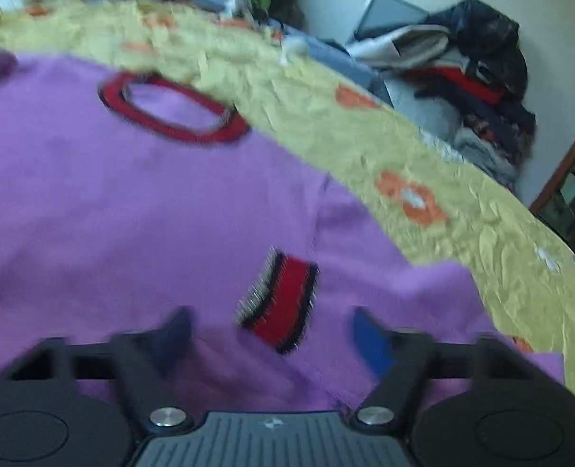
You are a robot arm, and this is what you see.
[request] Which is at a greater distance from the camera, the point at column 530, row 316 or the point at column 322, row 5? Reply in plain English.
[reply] The point at column 322, row 5.
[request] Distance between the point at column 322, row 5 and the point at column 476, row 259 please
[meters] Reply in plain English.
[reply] ~2.835 meters
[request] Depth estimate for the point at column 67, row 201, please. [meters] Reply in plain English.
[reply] Its depth is about 0.201 meters.
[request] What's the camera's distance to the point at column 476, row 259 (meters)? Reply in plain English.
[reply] The point at column 476, row 259 sits about 0.343 meters away.
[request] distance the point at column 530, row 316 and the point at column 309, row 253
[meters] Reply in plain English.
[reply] Around 0.256 meters.
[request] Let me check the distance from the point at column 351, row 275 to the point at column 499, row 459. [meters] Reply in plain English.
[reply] 0.203 meters
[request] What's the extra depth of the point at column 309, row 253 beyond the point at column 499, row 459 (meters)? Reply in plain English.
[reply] Depth difference is 0.210 meters.
